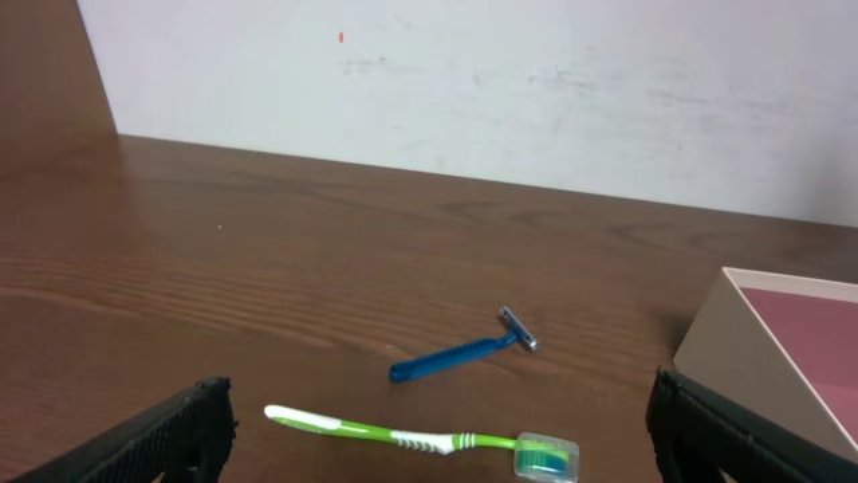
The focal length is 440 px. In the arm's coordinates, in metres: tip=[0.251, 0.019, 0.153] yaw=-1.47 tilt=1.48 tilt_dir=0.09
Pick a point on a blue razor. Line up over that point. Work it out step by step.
Blue razor: pixel (461, 352)
Going straight down, the gripper lands: below the picture
Gap right in the picture ≈ 0.041 m
Gap up in the picture ≈ 0.172 m
Picture right, in the arm's axes = (cos(yaw), sin(yaw)) = (cos(-1.47), sin(-1.47)) = (0.101, -0.995)
Picture up, in the arm's axes = (-sin(yaw), cos(yaw)) = (0.995, 0.101)
Move = gap right · picture right + gap up · picture up = 0.041 · (0.101, -0.995) + 0.172 · (0.995, 0.101) = (0.175, -0.023) m
Goal = tip + move = (0.251, 0.019) + (0.175, -0.023) = (0.426, -0.004) m
Length of the move = √(0.175² + (-0.023)²) = 0.177 m
Lined up before the move (within 0.02 m)? 0.177 ≥ 0.02, so no
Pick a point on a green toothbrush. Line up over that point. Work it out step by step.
Green toothbrush: pixel (401, 436)
Going straight down, the gripper lands: below the picture
Gap right in the picture ≈ 0.001 m
Gap up in the picture ≈ 0.096 m
Picture right, in the arm's axes = (cos(yaw), sin(yaw)) = (cos(-1.47), sin(-1.47)) = (0.101, -0.995)
Picture up, in the arm's axes = (-sin(yaw), cos(yaw)) = (0.995, 0.101)
Move = gap right · picture right + gap up · picture up = 0.001 · (0.101, -0.995) + 0.096 · (0.995, 0.101) = (0.096, 0.009) m
Goal = tip + move = (0.251, 0.019) + (0.096, 0.009) = (0.347, 0.028) m
Length of the move = √(0.096² + 0.009²) = 0.096 m
Lined up before the move (within 0.02 m)? 0.096 ≥ 0.02, so no
